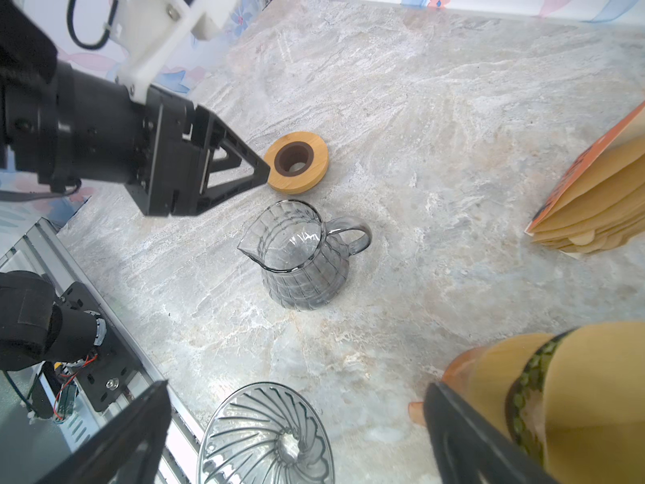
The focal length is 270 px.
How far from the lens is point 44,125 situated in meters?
0.121

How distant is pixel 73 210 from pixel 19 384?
1.083 ft

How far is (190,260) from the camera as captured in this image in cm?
39.1

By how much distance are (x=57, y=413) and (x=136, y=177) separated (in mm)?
349

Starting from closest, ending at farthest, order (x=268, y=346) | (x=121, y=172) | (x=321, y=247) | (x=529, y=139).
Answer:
(x=121, y=172)
(x=321, y=247)
(x=268, y=346)
(x=529, y=139)

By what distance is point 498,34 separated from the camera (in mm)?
456

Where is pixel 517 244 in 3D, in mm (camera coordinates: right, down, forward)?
(214, 2, 320)

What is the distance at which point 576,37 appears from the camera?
421mm

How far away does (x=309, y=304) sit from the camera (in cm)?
31.2

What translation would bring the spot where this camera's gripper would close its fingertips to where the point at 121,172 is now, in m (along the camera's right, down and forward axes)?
(-0.114, -0.090, 0.061)

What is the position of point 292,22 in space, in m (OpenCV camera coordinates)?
(-0.068, -0.456, 0.595)

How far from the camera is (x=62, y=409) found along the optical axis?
30.8 cm

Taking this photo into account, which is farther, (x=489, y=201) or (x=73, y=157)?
(x=489, y=201)

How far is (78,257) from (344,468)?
51.0 centimetres

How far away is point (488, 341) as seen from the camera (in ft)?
0.937

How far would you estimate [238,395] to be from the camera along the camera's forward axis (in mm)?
228

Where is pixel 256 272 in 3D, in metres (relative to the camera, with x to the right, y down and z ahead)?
(-0.091, 0.038, 0.363)

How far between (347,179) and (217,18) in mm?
261

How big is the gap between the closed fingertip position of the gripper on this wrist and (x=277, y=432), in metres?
0.235

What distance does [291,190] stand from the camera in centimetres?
37.7

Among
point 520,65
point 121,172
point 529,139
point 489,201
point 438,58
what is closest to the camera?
point 121,172

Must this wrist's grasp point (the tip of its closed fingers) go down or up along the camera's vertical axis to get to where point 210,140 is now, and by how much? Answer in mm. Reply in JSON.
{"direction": "up", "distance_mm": 112}

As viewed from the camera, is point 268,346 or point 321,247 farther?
point 268,346

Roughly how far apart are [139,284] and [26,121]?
1.070 feet

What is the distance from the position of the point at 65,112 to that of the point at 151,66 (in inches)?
2.03

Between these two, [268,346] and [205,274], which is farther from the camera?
[205,274]

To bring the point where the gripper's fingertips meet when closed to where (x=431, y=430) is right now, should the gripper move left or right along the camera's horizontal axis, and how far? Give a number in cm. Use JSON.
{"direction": "right", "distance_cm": 4.6}
